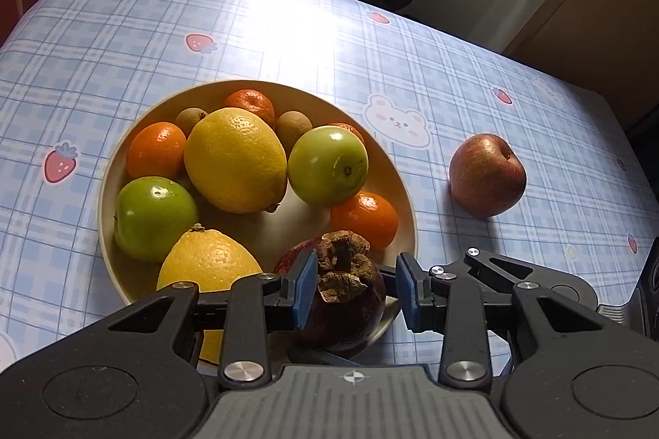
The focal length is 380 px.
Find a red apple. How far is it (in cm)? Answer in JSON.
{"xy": [486, 175], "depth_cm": 27.0}
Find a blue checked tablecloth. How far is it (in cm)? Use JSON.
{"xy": [262, 31], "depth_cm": 33.0}
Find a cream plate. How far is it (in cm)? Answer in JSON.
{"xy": [105, 192], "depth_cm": 17.4}
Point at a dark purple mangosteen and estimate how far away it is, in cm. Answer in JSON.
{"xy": [347, 316], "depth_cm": 15.0}
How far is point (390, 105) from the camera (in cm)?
34.3
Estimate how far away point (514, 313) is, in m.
0.087
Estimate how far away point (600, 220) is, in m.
0.391
